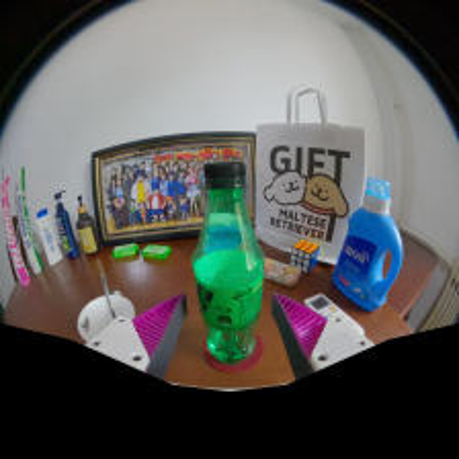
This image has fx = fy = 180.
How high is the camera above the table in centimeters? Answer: 25.3 cm.
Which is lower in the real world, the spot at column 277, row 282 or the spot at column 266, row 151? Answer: The spot at column 277, row 282.
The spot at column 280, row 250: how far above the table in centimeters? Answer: 0.0 cm.
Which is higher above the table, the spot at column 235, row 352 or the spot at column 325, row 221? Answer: The spot at column 325, row 221.
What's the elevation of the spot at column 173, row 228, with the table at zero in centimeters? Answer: 3.9 cm.
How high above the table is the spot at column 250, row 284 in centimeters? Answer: 15.9 cm.
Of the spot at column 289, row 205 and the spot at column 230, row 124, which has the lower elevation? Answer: The spot at column 289, row 205.
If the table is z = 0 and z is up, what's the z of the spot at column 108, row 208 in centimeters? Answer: 13.6 cm.
